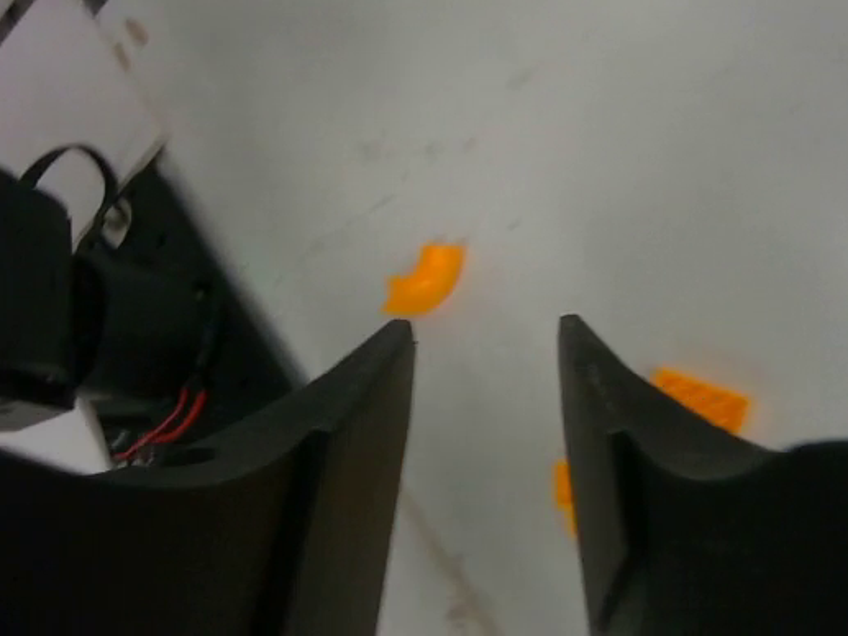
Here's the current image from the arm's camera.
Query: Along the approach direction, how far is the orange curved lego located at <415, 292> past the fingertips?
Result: 3.1 inches
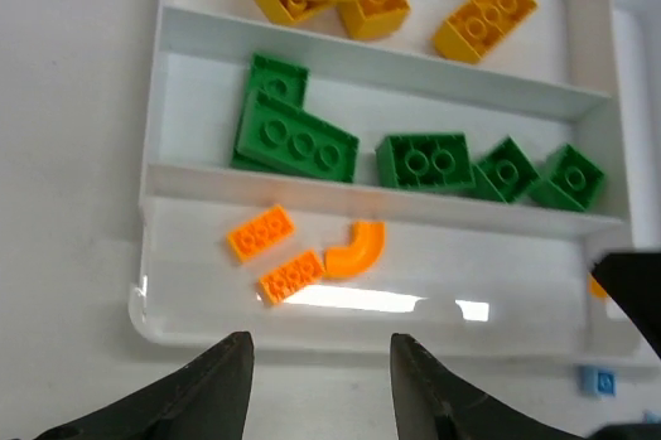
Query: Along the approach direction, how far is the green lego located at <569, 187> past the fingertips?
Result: 5.7 inches
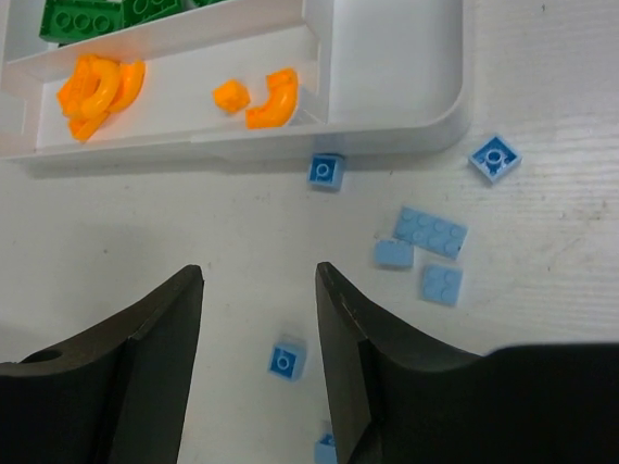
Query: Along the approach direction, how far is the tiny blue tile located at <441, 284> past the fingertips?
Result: 0.8 inches
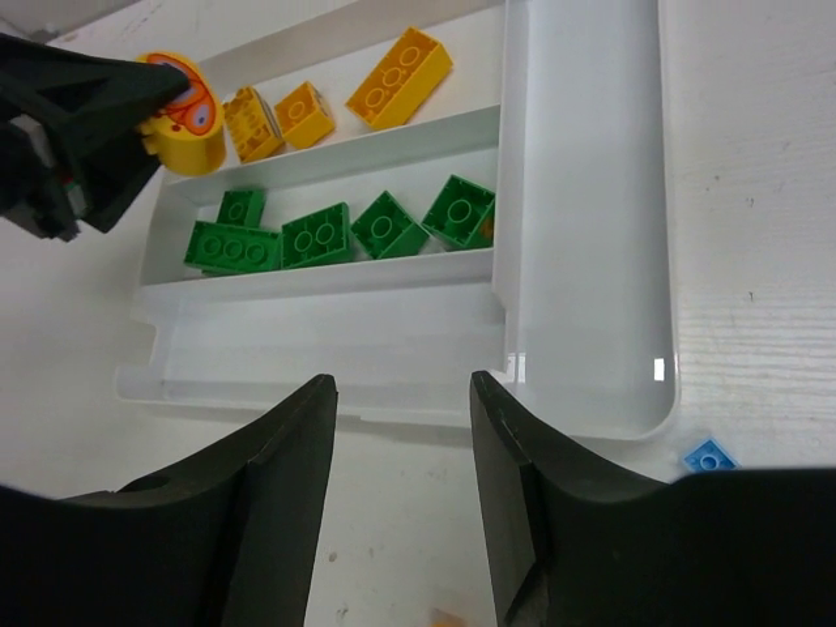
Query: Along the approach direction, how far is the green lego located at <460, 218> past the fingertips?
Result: 5.2 inches
